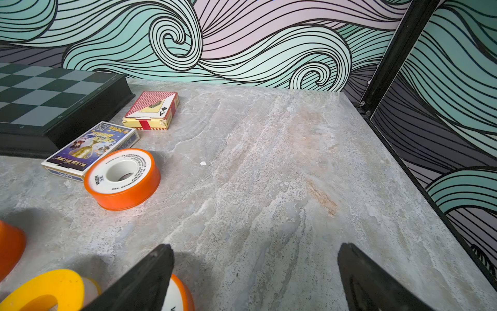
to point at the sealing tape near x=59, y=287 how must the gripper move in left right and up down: 146 millimetres to the left; 55 millimetres down.
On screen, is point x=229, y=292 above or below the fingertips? Below.
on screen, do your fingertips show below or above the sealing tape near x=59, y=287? Above.
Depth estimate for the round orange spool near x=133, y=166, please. 217 millimetres.
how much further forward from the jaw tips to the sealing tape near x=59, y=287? 12 millimetres.
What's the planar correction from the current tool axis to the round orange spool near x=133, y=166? 149 millimetres to the left; 23 millimetres down.
